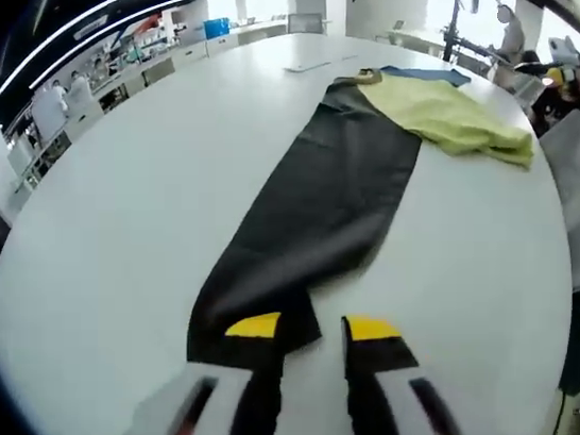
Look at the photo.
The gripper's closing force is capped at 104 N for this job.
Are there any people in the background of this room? Yes, there are.
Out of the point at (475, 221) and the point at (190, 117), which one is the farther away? It would be the point at (190, 117).
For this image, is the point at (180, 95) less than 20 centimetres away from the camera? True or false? False.
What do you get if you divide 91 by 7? 13
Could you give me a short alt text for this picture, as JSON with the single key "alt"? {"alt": "Gripper with yellow-tipped jaws above dark and yellow-green fabric on a white table"}
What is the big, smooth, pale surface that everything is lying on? A white table
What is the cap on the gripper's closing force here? The closing force is capped at 104 N.
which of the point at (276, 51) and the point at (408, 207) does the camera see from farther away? The point at (276, 51) is the farther one.
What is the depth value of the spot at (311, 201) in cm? I'd say 18.7 centimetres.
